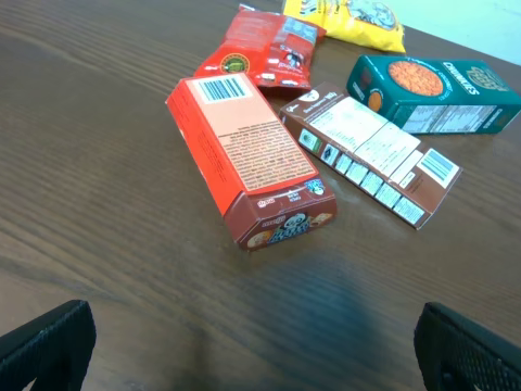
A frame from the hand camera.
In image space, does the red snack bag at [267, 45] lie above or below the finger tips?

above

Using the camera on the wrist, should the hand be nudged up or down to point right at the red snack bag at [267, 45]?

up

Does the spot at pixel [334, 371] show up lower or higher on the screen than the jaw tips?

lower

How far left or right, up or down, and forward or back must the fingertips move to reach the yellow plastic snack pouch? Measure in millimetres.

right 128 mm; up 76 mm; forward 413 mm

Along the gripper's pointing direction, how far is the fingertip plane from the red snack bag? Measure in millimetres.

about 316 mm

